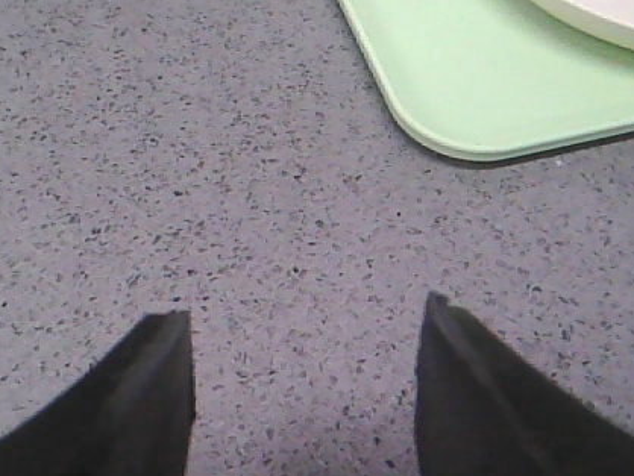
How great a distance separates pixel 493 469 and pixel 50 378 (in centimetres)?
17.6

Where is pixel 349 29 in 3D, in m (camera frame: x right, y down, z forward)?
(0.014, -0.092, 0.324)

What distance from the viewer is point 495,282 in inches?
10.13

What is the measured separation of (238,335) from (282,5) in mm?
164

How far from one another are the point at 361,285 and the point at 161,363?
15.6 centimetres

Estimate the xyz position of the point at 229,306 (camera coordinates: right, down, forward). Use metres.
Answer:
(-0.029, 0.023, 0.246)

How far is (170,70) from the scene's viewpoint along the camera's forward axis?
0.305 m

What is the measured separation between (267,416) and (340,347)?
0.032m

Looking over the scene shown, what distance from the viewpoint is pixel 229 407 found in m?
0.228

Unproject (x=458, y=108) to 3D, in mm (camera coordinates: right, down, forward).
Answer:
(57, -52, 298)

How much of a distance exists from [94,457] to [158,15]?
27.6cm

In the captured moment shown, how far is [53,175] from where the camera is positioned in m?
0.273

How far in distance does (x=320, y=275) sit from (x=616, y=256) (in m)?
0.104

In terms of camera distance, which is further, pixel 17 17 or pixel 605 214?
pixel 17 17

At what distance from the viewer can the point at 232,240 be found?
26.0 centimetres

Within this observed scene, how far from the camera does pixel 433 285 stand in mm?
255

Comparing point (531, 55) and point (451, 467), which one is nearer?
point (451, 467)

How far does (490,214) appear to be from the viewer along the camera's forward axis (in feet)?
0.894

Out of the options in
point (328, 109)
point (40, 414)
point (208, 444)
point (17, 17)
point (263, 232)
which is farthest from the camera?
point (17, 17)

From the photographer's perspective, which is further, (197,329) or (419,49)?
(419,49)

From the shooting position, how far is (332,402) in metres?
0.231

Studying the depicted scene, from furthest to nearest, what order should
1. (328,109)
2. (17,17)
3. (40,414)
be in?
(17,17)
(328,109)
(40,414)

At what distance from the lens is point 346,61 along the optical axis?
12.29 inches
